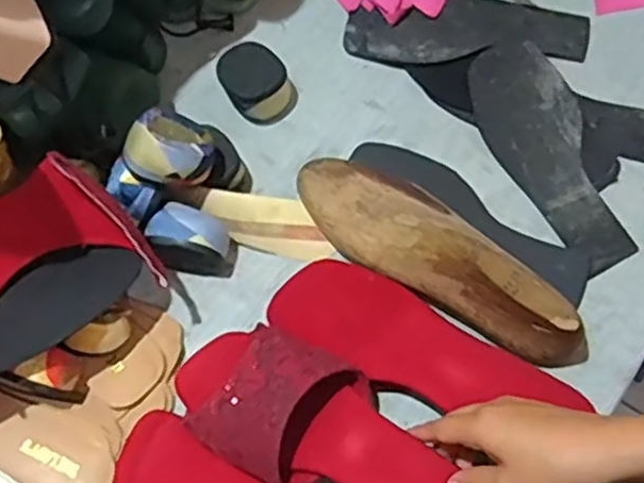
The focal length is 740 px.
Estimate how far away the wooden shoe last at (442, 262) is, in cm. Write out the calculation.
Edges: (297, 174), (586, 341)
Actual size ≈ 24.2 cm
Size in the image = sqrt((586 - 297)^2 + (341 - 174)^2) = 334 px
Depth = focal length * actual size / size in the image = 740 * 24.2 / 334 = 53.6 cm
